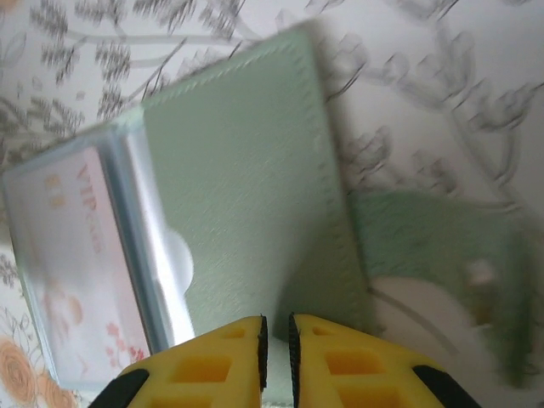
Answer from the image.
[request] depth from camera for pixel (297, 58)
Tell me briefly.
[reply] Its depth is about 8.7 centimeters.
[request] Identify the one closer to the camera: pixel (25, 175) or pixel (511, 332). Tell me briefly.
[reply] Pixel (511, 332) sits closer.
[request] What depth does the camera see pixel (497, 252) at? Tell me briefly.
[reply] It's about 7.3 centimeters away.
